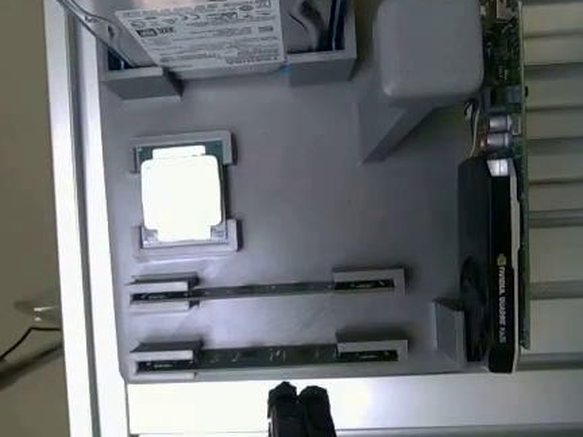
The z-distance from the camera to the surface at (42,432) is 1143 mm.
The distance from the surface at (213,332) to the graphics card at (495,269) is 151 mm.
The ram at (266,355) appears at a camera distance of 279 mm.
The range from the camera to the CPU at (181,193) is 280 mm.
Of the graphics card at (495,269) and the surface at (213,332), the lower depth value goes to the graphics card at (495,269).
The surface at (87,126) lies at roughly 315 mm from the camera.
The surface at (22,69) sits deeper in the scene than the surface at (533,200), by 903 mm.
